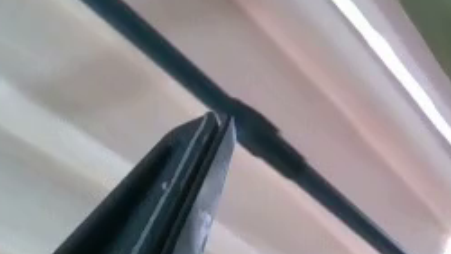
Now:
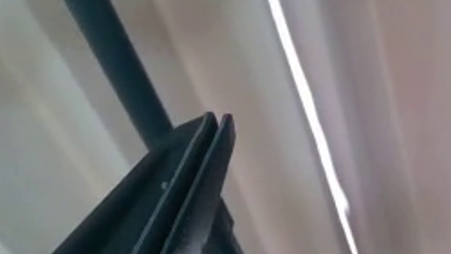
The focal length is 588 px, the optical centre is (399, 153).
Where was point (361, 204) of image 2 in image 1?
[443, 97]
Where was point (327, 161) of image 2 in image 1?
[396, 67]
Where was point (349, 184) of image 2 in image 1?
[424, 83]
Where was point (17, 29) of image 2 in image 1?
[117, 34]
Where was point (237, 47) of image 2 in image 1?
out of view
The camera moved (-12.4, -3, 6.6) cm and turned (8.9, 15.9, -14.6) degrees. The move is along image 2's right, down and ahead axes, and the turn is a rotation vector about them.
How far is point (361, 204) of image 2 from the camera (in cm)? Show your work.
Same point in image 1: (443, 97)
Lens distortion: small
Corrected for the turn = (443, 97) rotated by (-8.9, -15.9, 14.6) degrees = (281, 180)
Disparity in x = 281 - 361 = -80 px
Pixels from centre = 281 - 399 = -118 px
Depth = (focal length * move right - pixels from centre * move ahead) / disparity = (588 * (-12.4) - (-118) * 6.6) / (-80) = (-7291.2 - (-778.8)) / (-80) = -6512.4 / (-80) = 81.4 cm
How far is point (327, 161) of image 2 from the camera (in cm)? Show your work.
Same point in image 1: (396, 67)
Lens distortion: small
Corrected for the turn = (396, 67) rotated by (-8.9, -15.9, 14.6) degrees = (242, 138)
Disparity in x = 242 - 327 = -85 px
Pixels from centre = 242 - 399 = -157 px
Depth = (focal length * move right - pixels from centre * move ahead) / disparity = (588 * (-12.4) - (-157) * 6.6) / (-85) = (-7291.2 - (-1036.2)) / (-85) = -6255 / (-85) = 73.6 cm
